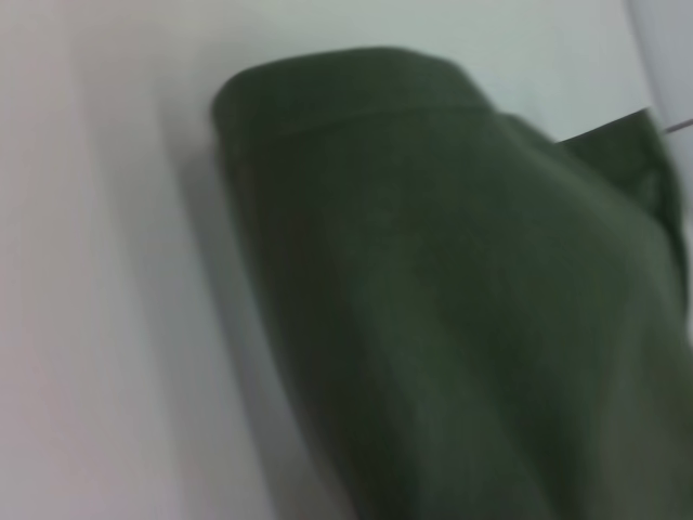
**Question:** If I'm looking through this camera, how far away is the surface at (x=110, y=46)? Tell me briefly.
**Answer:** 6.8 in, roughly.

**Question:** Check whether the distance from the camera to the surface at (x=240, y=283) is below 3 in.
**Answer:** No

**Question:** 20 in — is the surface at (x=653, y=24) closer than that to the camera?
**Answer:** No

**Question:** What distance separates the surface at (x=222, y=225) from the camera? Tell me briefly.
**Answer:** Depth: 7.3 in.

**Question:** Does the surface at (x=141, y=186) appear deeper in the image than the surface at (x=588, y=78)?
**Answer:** No

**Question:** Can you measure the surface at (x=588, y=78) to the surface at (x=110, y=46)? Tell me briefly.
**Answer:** Somewhere around 16.6 in.

